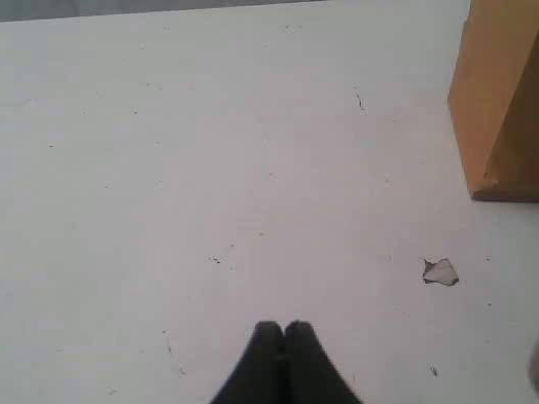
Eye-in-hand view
white scrap in view - yes
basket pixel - not in view
